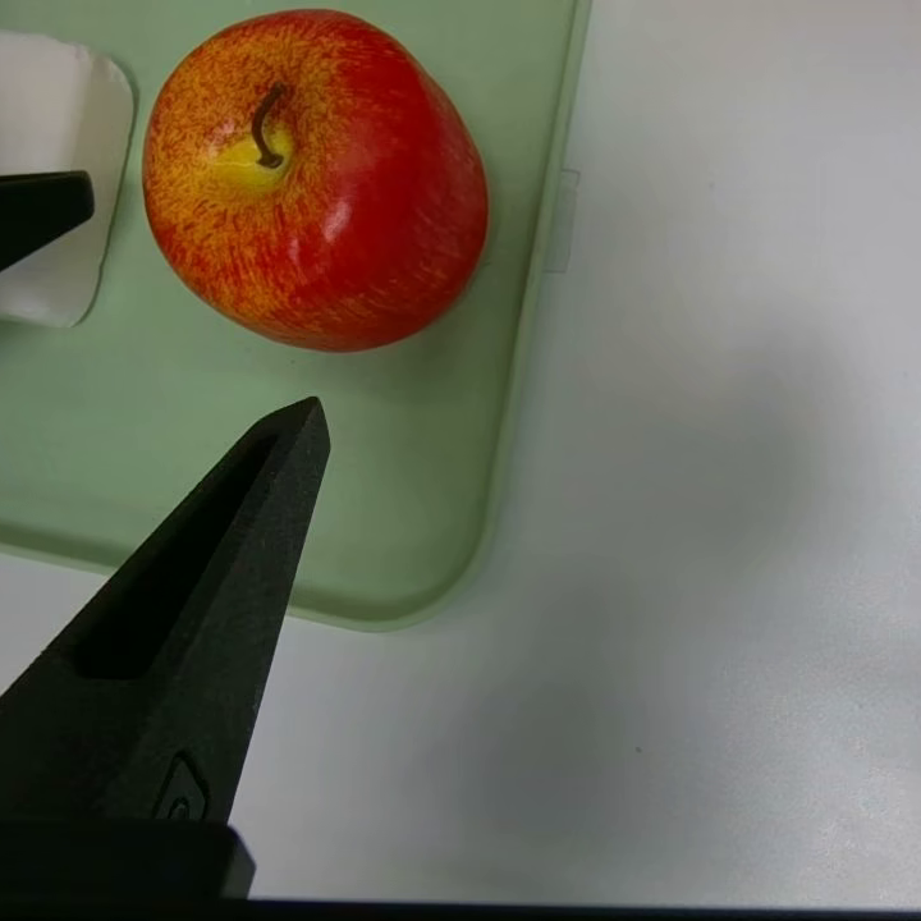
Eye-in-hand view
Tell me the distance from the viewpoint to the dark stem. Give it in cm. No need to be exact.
19 cm
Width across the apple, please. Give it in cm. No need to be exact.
7 cm
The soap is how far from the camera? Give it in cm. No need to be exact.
25 cm
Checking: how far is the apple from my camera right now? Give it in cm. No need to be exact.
18 cm
